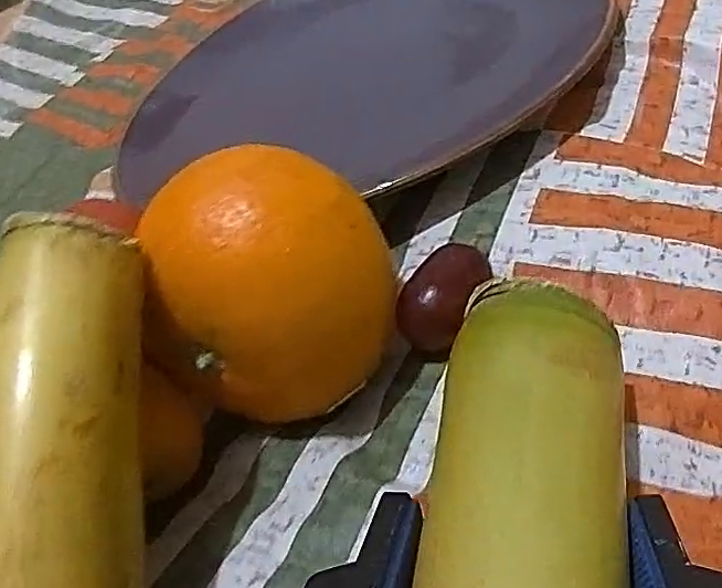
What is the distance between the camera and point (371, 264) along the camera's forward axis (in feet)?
0.47

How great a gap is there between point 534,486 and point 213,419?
0.323 feet

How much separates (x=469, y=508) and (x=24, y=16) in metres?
0.47

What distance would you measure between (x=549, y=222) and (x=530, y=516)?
0.09 meters

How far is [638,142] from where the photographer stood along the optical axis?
0.18m

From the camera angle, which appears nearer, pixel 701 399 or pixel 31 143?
pixel 701 399

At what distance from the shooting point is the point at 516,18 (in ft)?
0.75

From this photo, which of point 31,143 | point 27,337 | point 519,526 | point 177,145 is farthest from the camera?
point 31,143

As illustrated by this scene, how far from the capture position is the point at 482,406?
10.9 centimetres

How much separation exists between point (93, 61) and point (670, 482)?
1.270 feet

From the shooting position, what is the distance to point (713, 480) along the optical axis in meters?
0.12

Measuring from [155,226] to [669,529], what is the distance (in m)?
0.12

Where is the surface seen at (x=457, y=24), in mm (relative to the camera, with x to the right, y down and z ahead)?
(33, -103, 244)

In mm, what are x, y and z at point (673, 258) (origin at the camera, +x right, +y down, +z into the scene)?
(73, -9, 149)

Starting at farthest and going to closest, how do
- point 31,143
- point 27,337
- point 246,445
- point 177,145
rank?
1. point 31,143
2. point 177,145
3. point 246,445
4. point 27,337

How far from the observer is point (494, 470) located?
0.325ft

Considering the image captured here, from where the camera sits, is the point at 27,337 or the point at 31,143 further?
the point at 31,143

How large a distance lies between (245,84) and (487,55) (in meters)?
0.10

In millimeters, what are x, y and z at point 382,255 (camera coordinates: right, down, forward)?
(5, -8, 148)

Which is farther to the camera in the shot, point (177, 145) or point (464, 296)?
point (177, 145)

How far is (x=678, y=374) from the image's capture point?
0.436ft

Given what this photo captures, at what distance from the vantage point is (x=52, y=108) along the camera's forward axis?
13.58 inches

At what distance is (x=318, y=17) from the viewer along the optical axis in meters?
0.29
